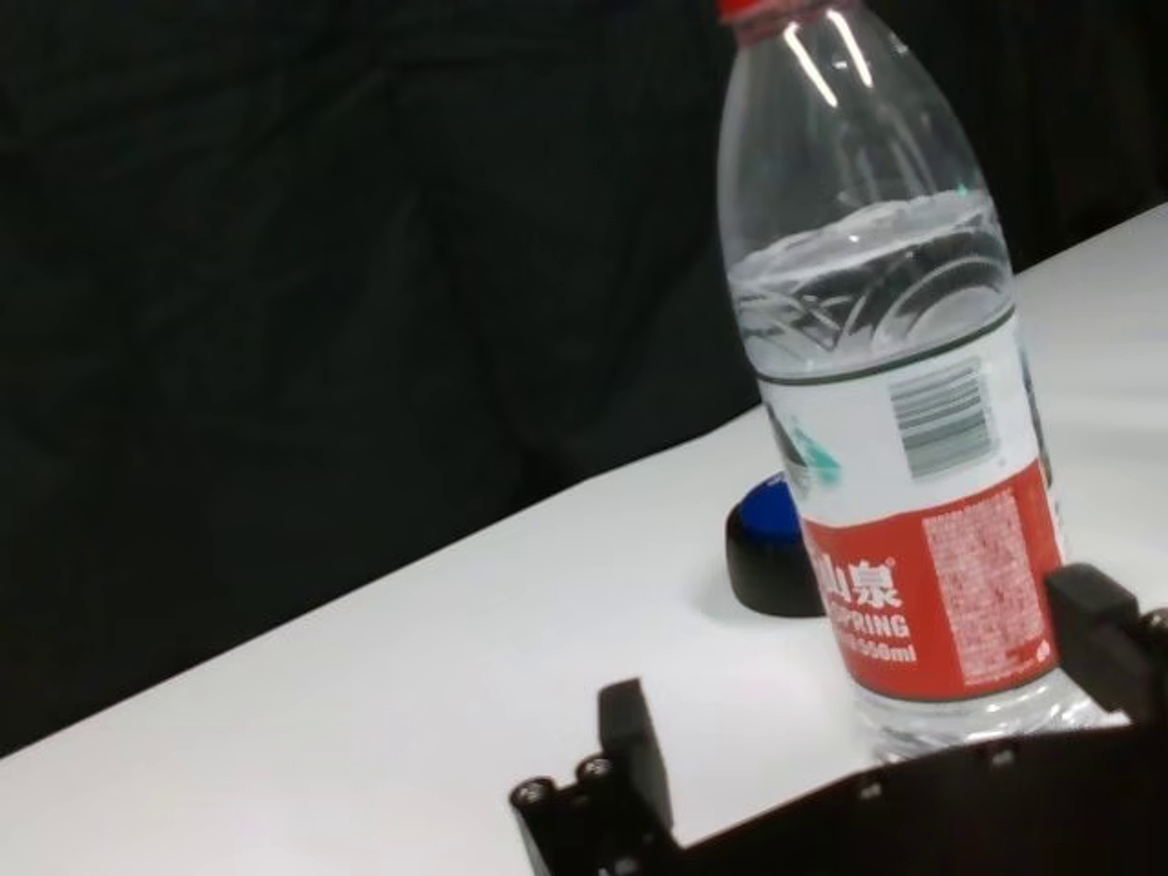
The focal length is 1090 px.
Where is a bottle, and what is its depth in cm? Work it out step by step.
Pixel: (865, 247)
Edges: (761, 390), (1019, 340)
Size in pixels = sqrt((1019 - 761)^2 + (390 - 340)^2) = 263 px
Actual size: about 6.0 cm
Depth = focal length * actual size / size in pixels = 1090 * 6.0 / 263 = 24.9 cm
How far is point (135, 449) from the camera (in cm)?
53.1
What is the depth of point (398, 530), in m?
0.612
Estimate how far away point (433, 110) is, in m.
0.576
